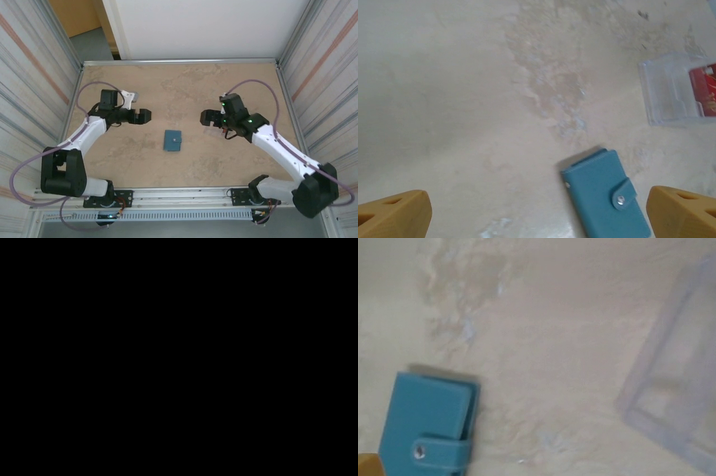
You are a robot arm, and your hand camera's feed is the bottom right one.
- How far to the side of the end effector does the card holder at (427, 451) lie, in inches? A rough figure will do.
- left by 4 inches
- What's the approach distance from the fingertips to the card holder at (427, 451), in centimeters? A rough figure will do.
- 13 centimeters
